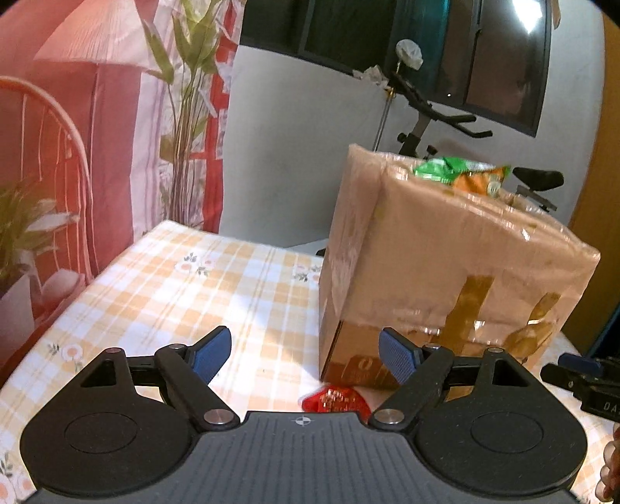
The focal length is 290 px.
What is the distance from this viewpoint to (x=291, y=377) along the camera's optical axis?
0.955 ft

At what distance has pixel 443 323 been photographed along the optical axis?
0.784ft

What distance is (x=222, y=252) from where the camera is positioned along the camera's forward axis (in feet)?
1.597

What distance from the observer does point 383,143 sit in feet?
5.340

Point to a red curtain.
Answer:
(70, 116)

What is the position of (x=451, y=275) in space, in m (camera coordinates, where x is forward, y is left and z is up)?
(0.214, -0.119, -0.010)

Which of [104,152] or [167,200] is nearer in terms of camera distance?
[104,152]

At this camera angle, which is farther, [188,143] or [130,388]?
[188,143]

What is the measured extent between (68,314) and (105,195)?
203 millimetres

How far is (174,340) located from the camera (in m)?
0.297

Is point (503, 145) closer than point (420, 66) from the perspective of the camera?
Yes

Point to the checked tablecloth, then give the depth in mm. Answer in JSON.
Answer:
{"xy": [174, 287], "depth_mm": 376}

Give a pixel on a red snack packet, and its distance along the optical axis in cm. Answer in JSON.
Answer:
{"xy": [333, 399], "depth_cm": 26.4}

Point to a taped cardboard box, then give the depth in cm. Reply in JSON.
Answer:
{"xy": [446, 264], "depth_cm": 20.9}

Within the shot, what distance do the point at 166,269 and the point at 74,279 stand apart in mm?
158

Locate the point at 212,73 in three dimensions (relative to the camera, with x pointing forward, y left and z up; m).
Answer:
(0.561, 0.221, 0.457)

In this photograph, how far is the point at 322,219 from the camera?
165.3 cm

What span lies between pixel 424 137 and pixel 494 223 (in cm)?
151.7

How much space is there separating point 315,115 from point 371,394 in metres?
1.308

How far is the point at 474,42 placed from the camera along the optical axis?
110.0cm

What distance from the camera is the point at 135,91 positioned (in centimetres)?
35.2
